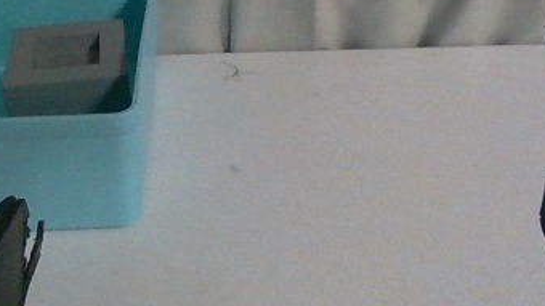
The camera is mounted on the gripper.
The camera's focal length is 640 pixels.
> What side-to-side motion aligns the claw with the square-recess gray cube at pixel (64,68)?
Around 11.4 centimetres left.
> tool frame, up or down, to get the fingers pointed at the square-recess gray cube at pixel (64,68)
It's down.
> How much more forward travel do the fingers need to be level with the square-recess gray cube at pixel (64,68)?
The square-recess gray cube at pixel (64,68): 32.3 centimetres.
